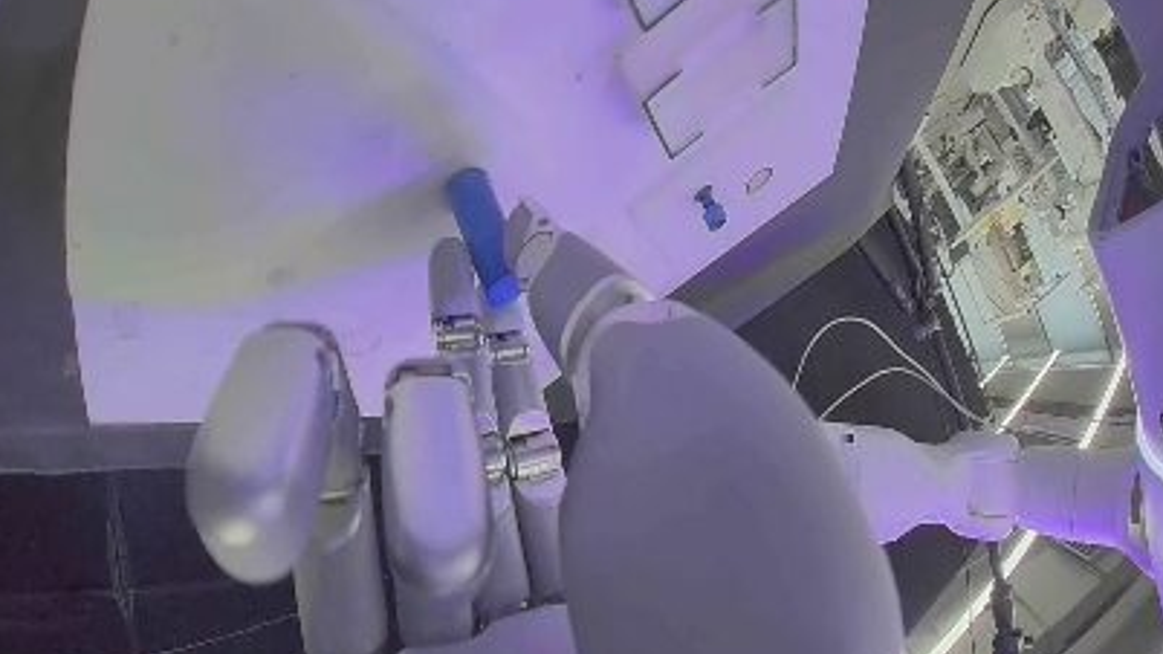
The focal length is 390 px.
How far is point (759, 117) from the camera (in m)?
0.188
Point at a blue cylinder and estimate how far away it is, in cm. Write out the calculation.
Pixel: (470, 195)
Endpoints: (462, 173), (511, 300)
Span in pixels = √((511 - 462)² + (300 - 173)²) = 136 px
Real span ≈ 4.3 cm
Depth = focal length × real span / span in pixels = 390 × 4.3 / 136 = 12.3 cm
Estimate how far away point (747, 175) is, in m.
0.237
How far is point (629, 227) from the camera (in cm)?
23.0
